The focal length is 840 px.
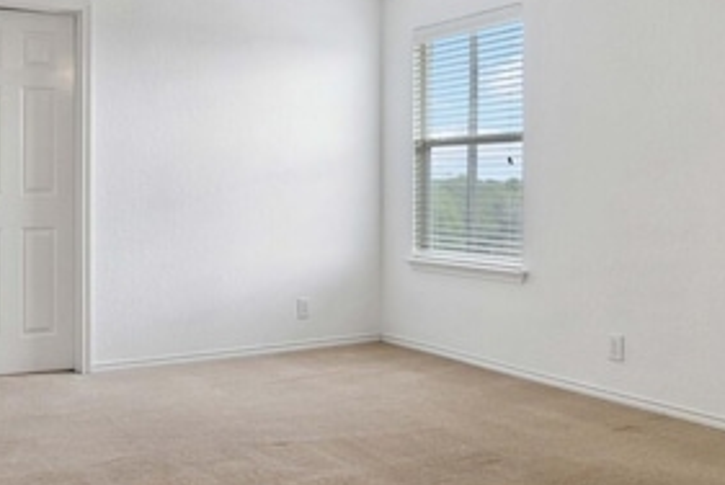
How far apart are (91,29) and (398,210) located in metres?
2.40

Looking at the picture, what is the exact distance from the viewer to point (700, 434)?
406 centimetres

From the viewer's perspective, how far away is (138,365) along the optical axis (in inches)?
194

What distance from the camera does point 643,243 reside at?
449cm

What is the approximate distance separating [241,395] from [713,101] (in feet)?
8.68

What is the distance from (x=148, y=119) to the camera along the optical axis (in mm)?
4918

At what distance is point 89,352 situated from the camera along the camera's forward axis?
15.5 feet

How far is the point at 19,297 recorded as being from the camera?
4568mm

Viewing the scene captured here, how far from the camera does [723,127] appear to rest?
4.14 metres

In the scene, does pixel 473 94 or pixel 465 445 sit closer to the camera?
pixel 465 445

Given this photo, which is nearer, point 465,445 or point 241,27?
point 465,445

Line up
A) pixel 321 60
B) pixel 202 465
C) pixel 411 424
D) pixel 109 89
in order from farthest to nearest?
1. pixel 321 60
2. pixel 109 89
3. pixel 411 424
4. pixel 202 465

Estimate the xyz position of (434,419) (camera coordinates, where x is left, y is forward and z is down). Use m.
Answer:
(-0.31, 4.08, 0.82)

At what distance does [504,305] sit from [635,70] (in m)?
1.50

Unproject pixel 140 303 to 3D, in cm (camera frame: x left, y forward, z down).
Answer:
(134, 493, 37)

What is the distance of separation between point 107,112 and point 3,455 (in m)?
2.22

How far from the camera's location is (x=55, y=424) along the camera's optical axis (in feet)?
12.1

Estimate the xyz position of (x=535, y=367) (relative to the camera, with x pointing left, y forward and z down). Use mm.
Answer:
(-931, 4997, 699)

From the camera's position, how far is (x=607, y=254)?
4655 millimetres

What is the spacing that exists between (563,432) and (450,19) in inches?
107

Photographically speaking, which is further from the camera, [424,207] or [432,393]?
[424,207]

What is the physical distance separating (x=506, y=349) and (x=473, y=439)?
1.44 meters

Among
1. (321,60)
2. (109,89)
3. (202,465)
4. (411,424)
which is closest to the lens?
(202,465)
